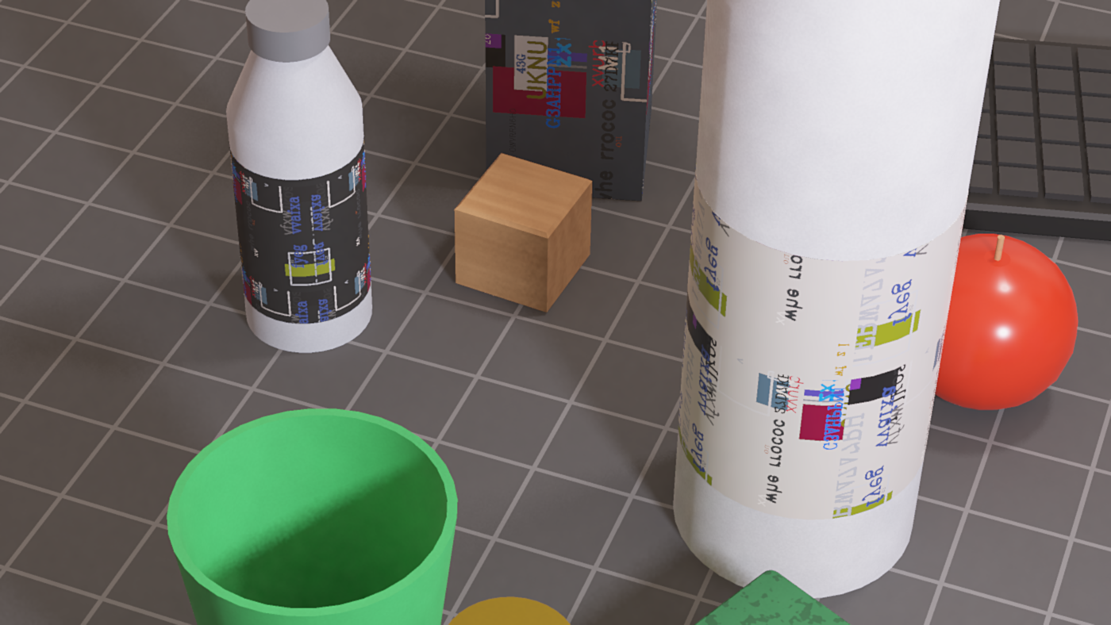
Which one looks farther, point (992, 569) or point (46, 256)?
point (46, 256)

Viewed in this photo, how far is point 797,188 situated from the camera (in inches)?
27.57

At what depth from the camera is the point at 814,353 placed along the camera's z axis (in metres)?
0.741

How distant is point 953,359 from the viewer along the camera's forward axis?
856 mm

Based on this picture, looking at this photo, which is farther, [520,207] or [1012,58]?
[1012,58]

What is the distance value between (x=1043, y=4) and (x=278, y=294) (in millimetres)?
427

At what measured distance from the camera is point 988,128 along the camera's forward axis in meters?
1.002

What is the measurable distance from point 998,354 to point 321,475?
0.266 meters

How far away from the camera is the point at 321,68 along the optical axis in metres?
0.842

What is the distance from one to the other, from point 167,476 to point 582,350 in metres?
0.172

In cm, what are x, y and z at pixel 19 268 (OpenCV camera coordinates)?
(-22.0, -1.8, 94.8)

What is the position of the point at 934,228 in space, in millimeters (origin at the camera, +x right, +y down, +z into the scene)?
(118, -26, 720)

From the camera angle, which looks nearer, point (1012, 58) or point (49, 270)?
point (49, 270)

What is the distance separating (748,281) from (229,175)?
0.336 metres

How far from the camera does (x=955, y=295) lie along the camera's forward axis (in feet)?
2.805

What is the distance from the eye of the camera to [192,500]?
27.81 inches

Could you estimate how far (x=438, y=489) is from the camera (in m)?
0.709
